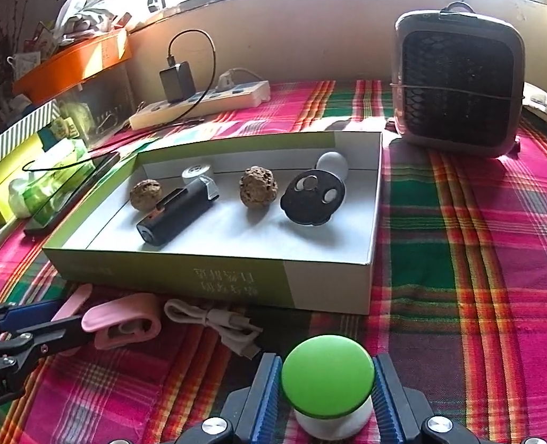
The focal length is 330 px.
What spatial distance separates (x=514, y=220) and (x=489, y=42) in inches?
5.69

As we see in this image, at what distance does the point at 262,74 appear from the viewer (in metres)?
0.603

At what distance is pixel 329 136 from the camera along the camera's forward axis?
0.252 metres

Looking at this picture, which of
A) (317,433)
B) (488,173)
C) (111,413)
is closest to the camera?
(317,433)

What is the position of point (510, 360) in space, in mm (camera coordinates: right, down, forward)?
(108, 60, 111)

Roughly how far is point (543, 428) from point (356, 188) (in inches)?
7.78

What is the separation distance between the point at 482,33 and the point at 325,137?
0.160 meters

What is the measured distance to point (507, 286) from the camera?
143 millimetres

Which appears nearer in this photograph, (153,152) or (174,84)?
(153,152)

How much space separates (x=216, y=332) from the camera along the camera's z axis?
0.536 ft

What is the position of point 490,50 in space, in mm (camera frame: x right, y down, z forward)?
(160, -147, 192)

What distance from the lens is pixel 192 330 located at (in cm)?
16.8

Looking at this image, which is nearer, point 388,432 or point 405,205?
point 388,432

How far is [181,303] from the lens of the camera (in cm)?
16.8

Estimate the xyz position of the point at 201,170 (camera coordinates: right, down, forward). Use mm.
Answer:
(-62, -45, 275)

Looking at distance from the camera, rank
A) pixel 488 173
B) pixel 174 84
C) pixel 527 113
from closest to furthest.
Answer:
pixel 488 173, pixel 527 113, pixel 174 84

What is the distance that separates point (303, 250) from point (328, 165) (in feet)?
0.238

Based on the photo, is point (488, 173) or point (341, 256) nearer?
point (341, 256)

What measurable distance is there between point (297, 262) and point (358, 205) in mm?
99

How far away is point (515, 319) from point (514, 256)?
0.050 m

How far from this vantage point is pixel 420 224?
0.197 m

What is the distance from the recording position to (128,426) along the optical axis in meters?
0.127

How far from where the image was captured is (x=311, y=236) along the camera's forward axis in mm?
205
